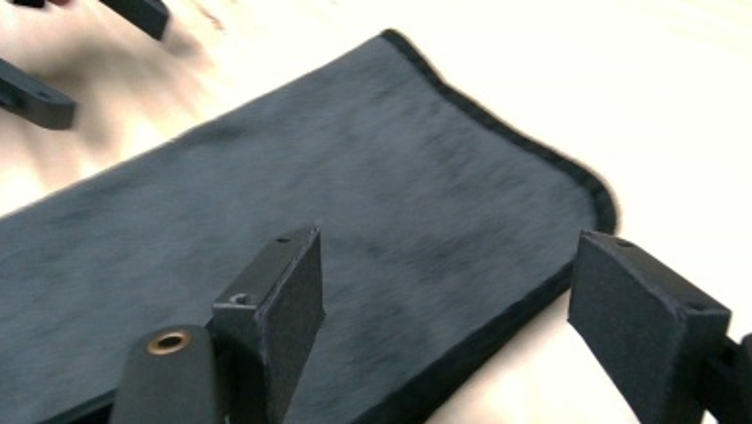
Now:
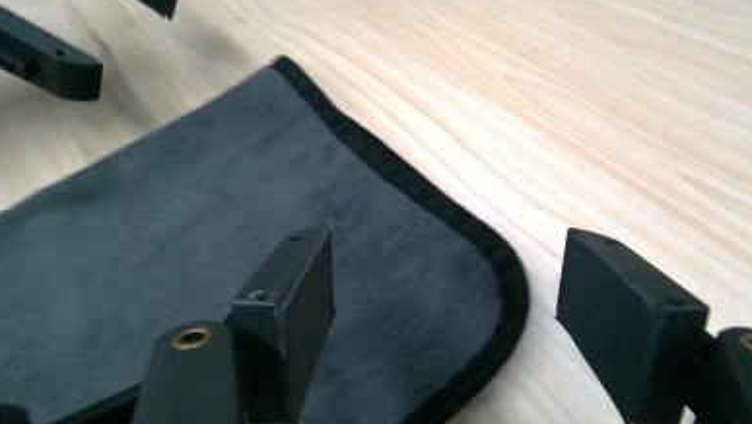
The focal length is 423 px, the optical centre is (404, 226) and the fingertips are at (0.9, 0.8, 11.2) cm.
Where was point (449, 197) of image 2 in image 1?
[541, 143]
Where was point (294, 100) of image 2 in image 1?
[402, 64]
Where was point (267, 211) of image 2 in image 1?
[387, 150]
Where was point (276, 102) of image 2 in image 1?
[387, 65]
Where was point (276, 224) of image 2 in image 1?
[397, 161]
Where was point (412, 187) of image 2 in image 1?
[510, 134]
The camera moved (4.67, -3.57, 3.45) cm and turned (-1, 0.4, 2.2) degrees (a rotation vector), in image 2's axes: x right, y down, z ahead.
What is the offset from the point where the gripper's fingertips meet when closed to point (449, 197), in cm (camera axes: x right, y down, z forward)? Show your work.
Match in image 1: (541, 143)
Lens distortion: small
Without the rotation = (541, 143) rotated by (1, -0.4, -2.2) degrees = (535, 130)
Shift in x = 535 - 449 = 86 px
Pixels from centre = 535 - 404 = 131 px
Depth = (focal length * move right - pixels from centre * move ahead) / shift = (423 * 4.67 - 131 * 3.45) / 86 = (1975.41 - 451.95) / 86 = 1523.46 / 86 = 17.7 cm
Right of the camera = (x - centre x) * depth / focal length = (449 - 404) * 17.7 / 423 = 1.9 cm
Down from the camera = (y - centre y) * depth / focal length = (197 - 226) * 17.7 / 423 = -1.2 cm
From the fingertips = (right, down, depth) - fingertips = (1.9, -1.2, 17.7) - (0.9, 0.8, 11.2) = (1.0, -2.0, 6.5) cm
Between the fingers? no
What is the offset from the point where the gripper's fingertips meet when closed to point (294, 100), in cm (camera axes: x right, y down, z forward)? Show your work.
Match in image 1: (402, 64)
Lens distortion: small
Without the rotation = (402, 64) rotated by (1, -0.4, -2.2) degrees = (393, 56)
Shift in x = 393 - 294 = 99 px
Pixels from centre = 393 - 404 = -11 px
Depth = (focal length * move right - pixels from centre * move ahead) / shift = (423 * 4.67 - (-11) * 3.45) / 99 = (1975.41 - (-37.95)) / 99 = 2013.36 / 99 = 20.3 cm
Right of the camera = (x - centre x) * depth / focal length = (294 - 404) * 20.3 / 423 = -5.3 cm
Down from the camera = (y - centre y) * depth / focal length = (100 - 226) * 20.3 / 423 = -6.0 cm
From the fingertips = (right, down, depth) - fingertips = (-5.3, -6.0, 20.3) - (0.9, 0.8, 11.2) = (-6.2, -6.8, 9.1) cm
Between the fingers? no
